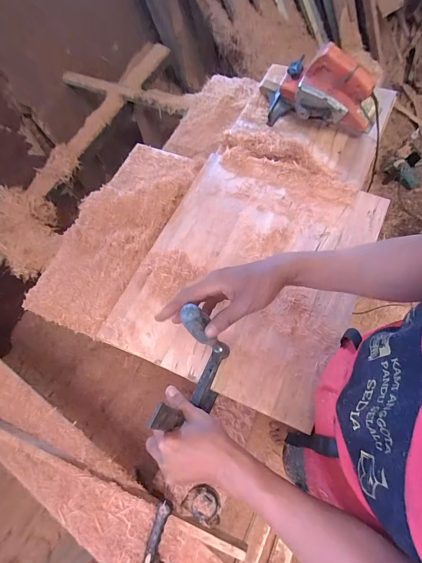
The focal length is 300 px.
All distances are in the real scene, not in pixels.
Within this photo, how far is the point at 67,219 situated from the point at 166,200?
3.684ft

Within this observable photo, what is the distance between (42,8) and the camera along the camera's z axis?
4.372ft

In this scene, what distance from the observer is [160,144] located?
1517 millimetres

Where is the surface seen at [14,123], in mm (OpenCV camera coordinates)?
(-729, -583, 1313)

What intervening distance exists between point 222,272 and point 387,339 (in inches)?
7.97

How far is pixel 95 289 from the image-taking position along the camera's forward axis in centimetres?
70.3

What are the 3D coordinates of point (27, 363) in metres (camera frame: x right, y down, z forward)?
(-0.773, 0.366, 1.385)

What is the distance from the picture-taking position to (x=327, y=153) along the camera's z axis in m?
0.849

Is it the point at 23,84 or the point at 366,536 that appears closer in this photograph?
the point at 366,536

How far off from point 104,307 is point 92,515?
44.3 cm

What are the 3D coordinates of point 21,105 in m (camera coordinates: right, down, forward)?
(-0.713, -0.662, 1.336)

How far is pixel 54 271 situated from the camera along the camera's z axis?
757mm

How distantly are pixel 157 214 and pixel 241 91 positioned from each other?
2.237 feet

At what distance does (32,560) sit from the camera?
104.6 cm

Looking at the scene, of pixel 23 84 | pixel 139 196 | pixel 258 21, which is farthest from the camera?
pixel 258 21

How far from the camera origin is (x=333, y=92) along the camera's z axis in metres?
0.752

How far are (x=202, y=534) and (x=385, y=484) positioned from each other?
0.514m

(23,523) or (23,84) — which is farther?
(23,84)

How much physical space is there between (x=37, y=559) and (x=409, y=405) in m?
1.380

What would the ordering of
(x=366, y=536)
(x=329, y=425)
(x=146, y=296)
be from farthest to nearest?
(x=146, y=296), (x=329, y=425), (x=366, y=536)

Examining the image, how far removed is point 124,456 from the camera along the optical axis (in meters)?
1.014

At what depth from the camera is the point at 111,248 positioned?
73.4cm

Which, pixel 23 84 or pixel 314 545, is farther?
pixel 23 84
